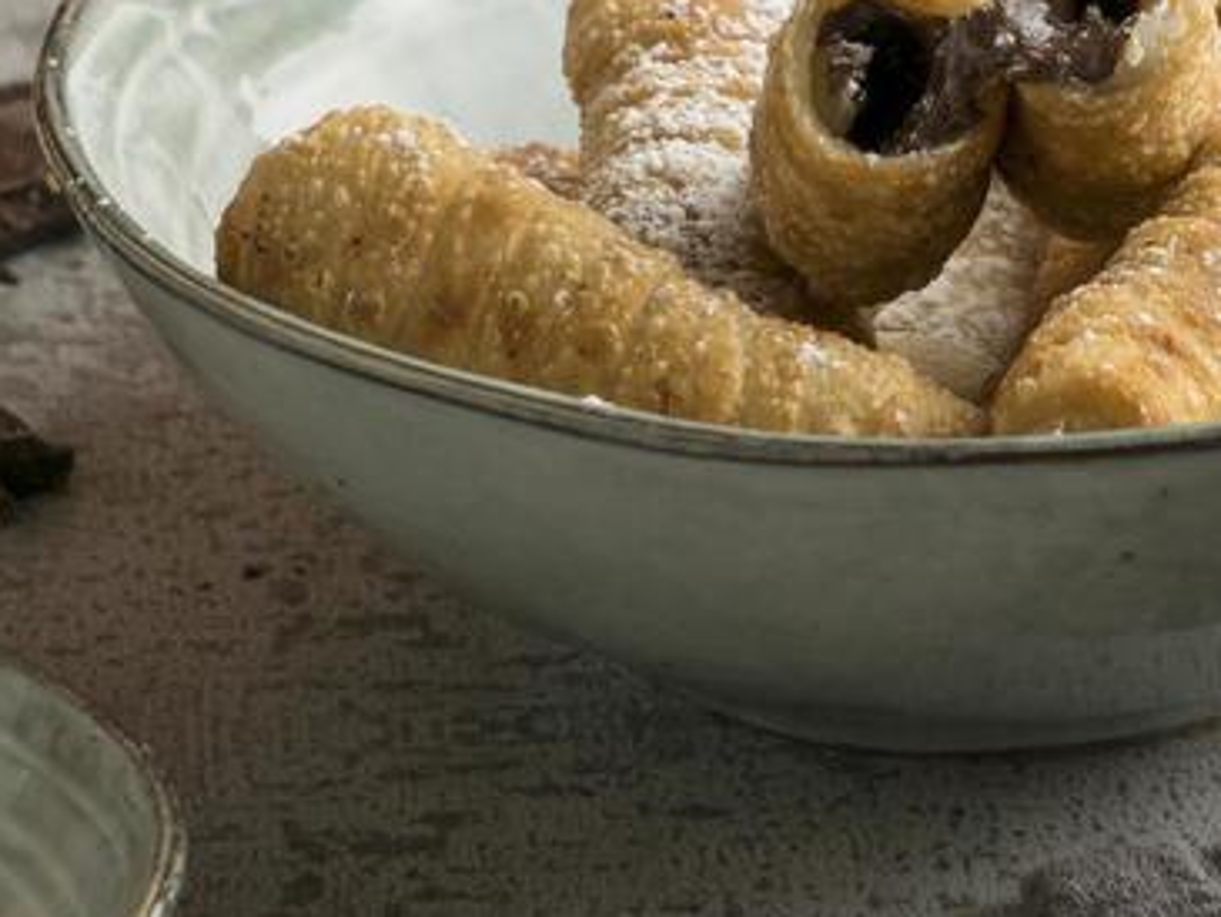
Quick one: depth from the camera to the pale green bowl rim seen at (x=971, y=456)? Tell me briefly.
Around 63.5 cm.
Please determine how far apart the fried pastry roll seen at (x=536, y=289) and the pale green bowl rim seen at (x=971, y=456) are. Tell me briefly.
Around 7.7 cm.
